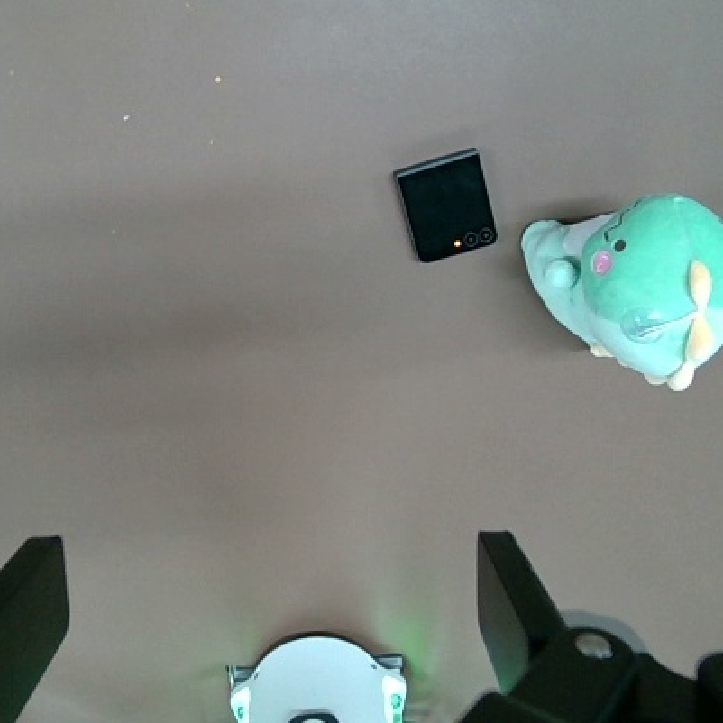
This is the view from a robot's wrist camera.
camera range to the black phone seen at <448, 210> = 586 millimeters
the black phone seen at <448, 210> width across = 69 millimeters
